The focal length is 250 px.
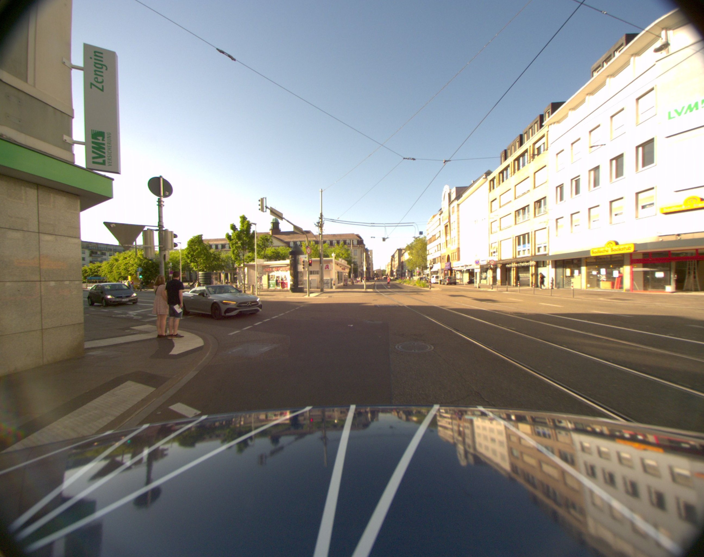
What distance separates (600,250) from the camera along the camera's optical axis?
17.1 metres

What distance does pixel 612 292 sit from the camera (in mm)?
17796

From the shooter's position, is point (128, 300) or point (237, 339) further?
point (128, 300)

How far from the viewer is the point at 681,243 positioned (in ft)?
42.9

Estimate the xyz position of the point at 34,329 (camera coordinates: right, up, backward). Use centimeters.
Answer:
(-564, -84, -437)

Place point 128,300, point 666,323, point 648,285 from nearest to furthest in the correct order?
point 666,323 → point 128,300 → point 648,285

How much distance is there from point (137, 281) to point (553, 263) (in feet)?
206

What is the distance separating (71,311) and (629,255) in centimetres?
2719

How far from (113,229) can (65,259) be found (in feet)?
6.89

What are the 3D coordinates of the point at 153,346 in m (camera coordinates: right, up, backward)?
(-5.24, -1.70, -6.47)

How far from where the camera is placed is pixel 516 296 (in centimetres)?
1823

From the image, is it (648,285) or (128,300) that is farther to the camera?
(648,285)

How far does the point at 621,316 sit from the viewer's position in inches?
362

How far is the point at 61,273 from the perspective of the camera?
15.6ft

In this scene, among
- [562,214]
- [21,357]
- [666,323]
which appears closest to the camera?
[21,357]

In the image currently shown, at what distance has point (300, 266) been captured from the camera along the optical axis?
86.4 ft

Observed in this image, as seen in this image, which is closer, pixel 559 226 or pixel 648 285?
pixel 648 285

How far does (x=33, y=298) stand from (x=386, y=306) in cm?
1136

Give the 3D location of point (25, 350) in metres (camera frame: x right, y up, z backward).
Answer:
(-5.64, -1.19, -4.26)

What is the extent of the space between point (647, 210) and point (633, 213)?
724 millimetres

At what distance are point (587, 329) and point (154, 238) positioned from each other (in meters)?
13.1

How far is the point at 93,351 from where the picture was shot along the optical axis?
5945mm

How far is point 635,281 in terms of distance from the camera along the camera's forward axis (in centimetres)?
1676
